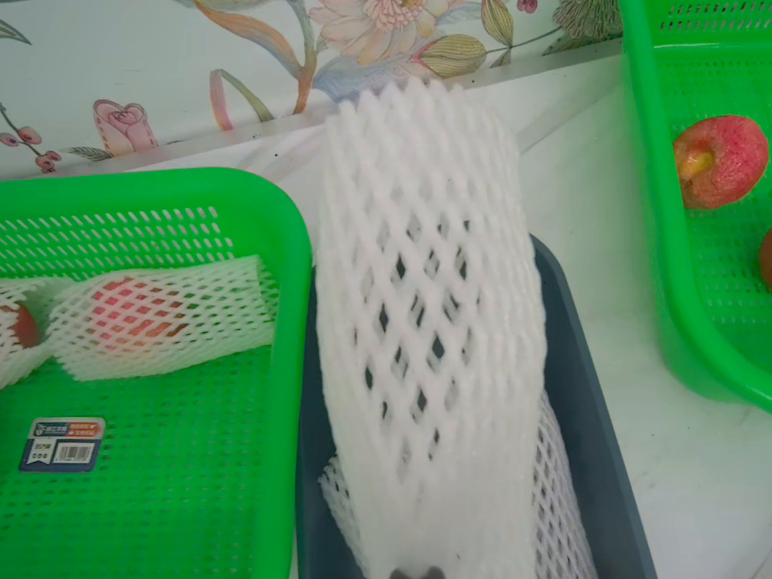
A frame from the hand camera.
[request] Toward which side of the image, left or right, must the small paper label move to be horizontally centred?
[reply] Right.
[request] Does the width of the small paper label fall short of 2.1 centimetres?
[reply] No.
